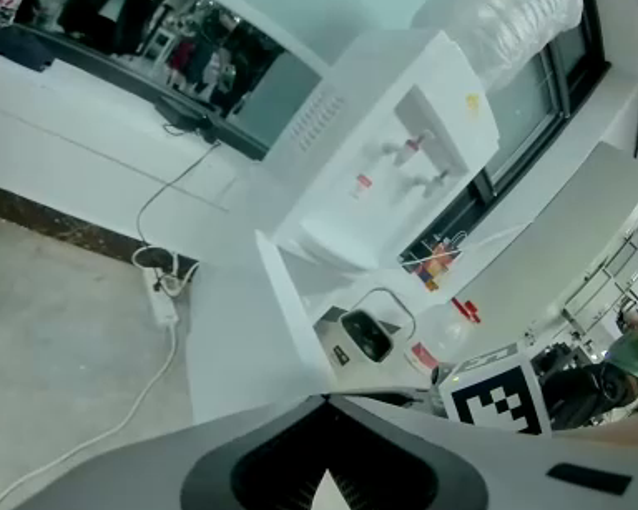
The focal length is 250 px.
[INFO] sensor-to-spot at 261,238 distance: 44 cm
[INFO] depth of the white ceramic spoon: not found
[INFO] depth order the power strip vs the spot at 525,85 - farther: the spot at 525,85
